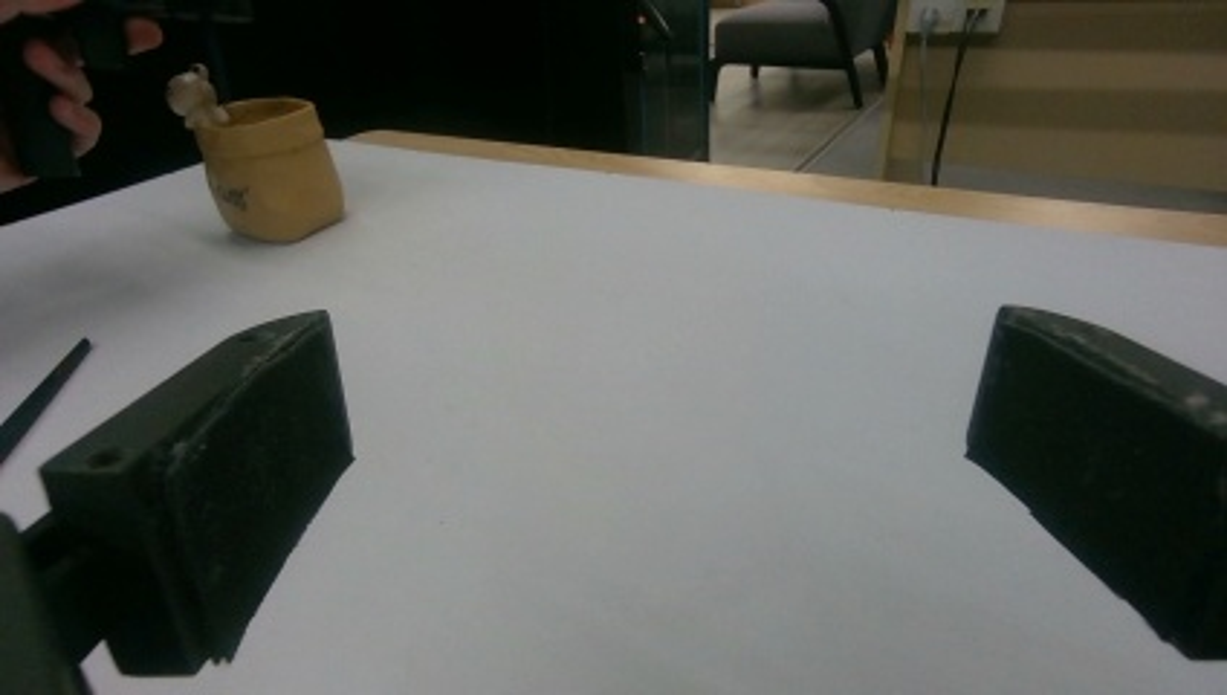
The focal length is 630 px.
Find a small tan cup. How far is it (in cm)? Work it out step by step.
Pixel: (273, 183)
Opposite edges: (213, 188), (325, 150)
Span in pixels = sqrt((325 - 213)^2 + (188 - 150)^2) = 118 px
Actual span: about 7.5 cm
Distance from the camera = focal length * actual span / span in pixels = 630 * 7.5 / 118 = 40.0 cm
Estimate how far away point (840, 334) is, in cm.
27.2
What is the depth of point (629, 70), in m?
1.55
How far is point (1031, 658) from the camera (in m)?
0.15
